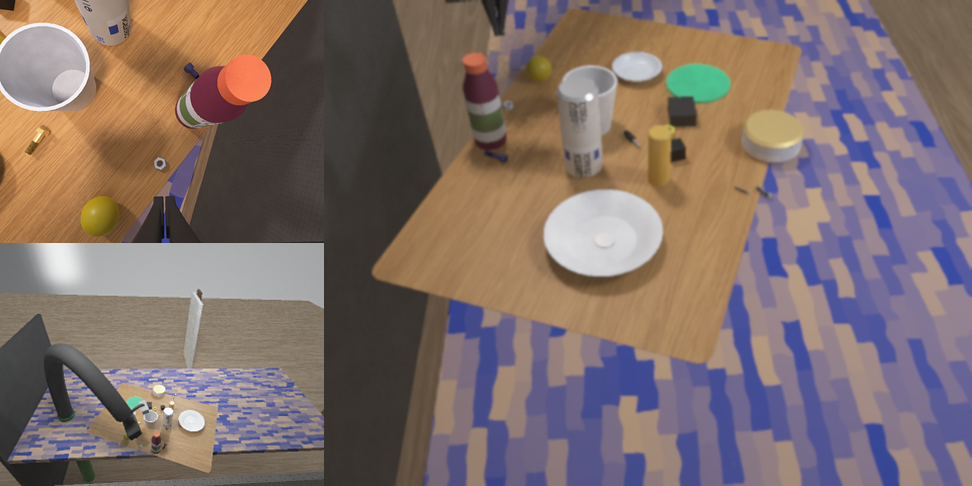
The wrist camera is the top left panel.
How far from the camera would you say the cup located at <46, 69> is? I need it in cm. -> Approx. 22.0 cm.
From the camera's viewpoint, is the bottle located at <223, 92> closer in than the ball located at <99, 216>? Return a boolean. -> True
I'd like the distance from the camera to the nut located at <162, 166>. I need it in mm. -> Approx. 240 mm.
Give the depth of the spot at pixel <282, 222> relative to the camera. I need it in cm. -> Approx. 44.4 cm.
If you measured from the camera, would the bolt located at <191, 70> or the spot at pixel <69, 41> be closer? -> The spot at pixel <69, 41>.
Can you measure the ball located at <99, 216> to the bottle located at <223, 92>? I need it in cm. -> Approx. 16.7 cm.
